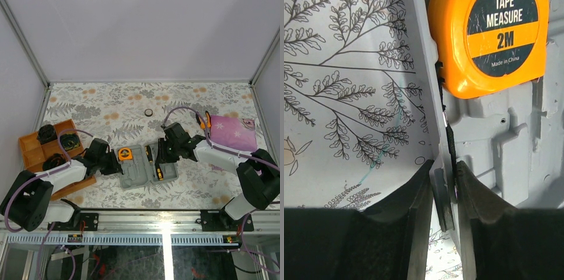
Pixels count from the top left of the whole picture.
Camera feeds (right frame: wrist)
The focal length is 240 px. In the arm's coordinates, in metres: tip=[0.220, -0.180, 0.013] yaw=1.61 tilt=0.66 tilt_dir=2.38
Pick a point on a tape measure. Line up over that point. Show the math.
Tape measure: pixel (488, 36)
Spot straight below the gripper: (440, 161)
Error right in the image ≈ 0.009 m
Error up in the image ≈ 0.075 m
Image right, in the arm's axes = (cos(yaw), sin(yaw)) = (cos(1.61), sin(1.61)) = (-0.039, 0.999)
Image up, in the arm's axes = (-sin(yaw), cos(yaw)) = (-0.999, -0.039)
Move = error right × image right + error up × image up = 0.009 × (-0.039, 0.999) + 0.075 × (-0.999, -0.039) = (-0.075, 0.006) m
Target = tip + move = (0.220, -0.180) + (-0.075, 0.006) = (0.145, -0.174) m
Distance to move = √((-0.075)² + 0.006²) = 0.075 m
Already lined up (within 0.02 m)? 0.075 ≥ 0.02, so no
